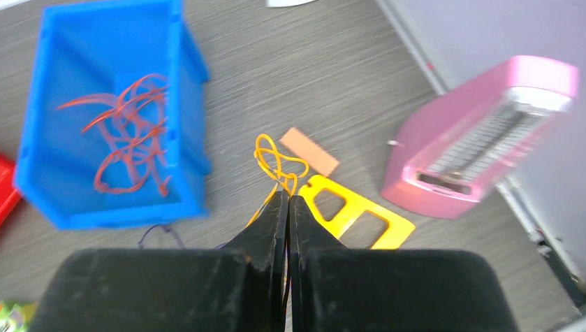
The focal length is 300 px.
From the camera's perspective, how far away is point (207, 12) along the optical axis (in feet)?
1.512

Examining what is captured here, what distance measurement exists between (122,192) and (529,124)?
414mm

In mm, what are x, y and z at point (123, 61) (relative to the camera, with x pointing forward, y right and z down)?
(397, -223, -138)

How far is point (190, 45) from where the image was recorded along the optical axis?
35.4 centimetres

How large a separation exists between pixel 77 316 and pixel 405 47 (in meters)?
0.476

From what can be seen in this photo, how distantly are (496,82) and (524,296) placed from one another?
0.265 metres

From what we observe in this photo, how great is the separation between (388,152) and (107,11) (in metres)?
0.364

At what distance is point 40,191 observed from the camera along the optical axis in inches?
11.20

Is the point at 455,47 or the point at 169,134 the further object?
the point at 455,47

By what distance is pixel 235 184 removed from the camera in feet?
1.242

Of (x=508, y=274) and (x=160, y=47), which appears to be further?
(x=160, y=47)

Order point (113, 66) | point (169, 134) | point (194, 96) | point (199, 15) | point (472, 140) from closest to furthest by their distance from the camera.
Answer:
1. point (472, 140)
2. point (169, 134)
3. point (194, 96)
4. point (113, 66)
5. point (199, 15)

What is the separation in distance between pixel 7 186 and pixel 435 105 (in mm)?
479

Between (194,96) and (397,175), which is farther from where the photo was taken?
(194,96)

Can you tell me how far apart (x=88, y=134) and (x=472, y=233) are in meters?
0.471

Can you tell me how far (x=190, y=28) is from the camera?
1.489 feet

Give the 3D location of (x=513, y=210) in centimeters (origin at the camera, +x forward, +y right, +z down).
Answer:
(35.6, 26.3, 5.3)

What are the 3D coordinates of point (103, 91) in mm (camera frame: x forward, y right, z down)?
(401, -252, -100)

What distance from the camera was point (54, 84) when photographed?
0.321m

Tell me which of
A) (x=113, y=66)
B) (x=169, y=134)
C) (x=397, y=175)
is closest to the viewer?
(x=169, y=134)

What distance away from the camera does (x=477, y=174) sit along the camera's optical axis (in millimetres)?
268

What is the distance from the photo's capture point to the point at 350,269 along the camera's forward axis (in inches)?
1.31

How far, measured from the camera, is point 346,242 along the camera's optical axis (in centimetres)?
35.0
